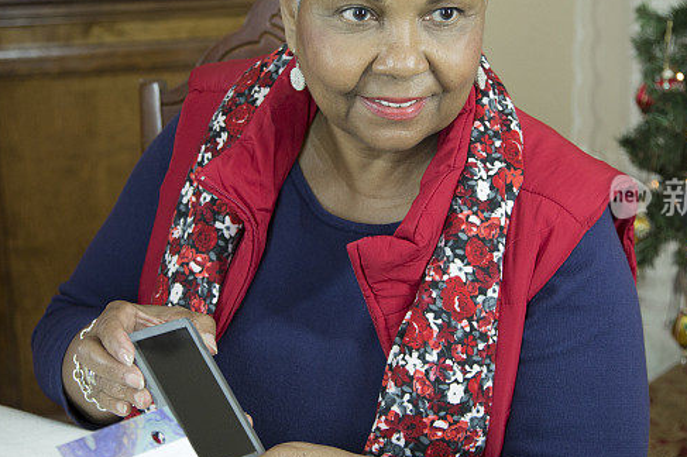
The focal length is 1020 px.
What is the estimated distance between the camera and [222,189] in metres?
1.42

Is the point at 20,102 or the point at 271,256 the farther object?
the point at 20,102

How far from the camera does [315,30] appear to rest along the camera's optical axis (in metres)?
1.30

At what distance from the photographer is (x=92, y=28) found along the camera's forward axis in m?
2.64

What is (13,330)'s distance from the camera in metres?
2.76

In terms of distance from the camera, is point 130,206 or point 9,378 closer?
point 130,206

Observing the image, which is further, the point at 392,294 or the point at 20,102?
the point at 20,102

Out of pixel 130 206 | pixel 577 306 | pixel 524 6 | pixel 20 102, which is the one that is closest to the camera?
pixel 577 306

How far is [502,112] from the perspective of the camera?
1.41m

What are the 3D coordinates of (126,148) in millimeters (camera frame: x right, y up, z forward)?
(-581, 214, 2730)

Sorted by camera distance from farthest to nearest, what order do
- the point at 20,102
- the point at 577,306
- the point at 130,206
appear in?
1. the point at 20,102
2. the point at 130,206
3. the point at 577,306

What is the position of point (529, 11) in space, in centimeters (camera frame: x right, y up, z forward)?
(66, 76, 355)

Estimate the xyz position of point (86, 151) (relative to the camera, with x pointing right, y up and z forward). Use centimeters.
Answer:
(-68, 20, 270)

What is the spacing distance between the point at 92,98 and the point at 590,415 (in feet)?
6.03

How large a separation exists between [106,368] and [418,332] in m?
0.39

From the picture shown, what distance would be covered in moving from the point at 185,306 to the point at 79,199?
1420mm

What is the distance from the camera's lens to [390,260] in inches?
50.8

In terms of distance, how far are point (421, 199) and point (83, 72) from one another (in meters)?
1.60

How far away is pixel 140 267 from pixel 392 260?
48cm

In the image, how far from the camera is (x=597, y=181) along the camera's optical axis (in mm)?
1287

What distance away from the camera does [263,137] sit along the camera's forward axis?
4.80ft

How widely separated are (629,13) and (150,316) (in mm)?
2746

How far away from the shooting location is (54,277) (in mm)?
2757
